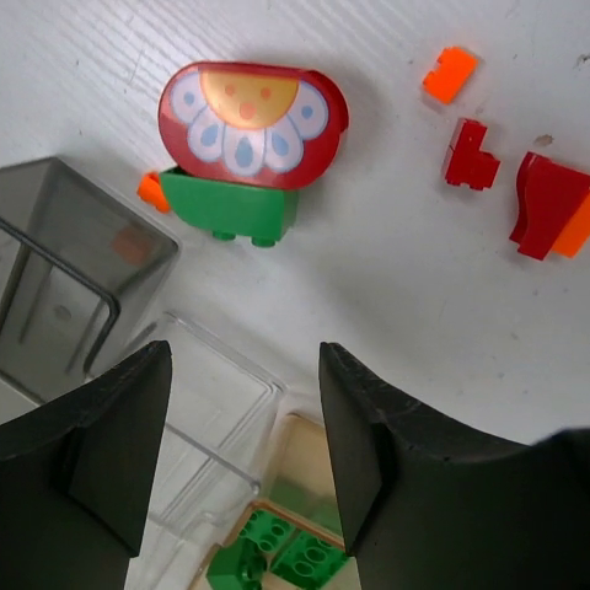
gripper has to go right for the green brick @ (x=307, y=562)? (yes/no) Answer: yes
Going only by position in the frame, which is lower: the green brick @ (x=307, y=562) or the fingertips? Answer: the green brick @ (x=307, y=562)
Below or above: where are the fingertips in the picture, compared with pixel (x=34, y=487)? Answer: above
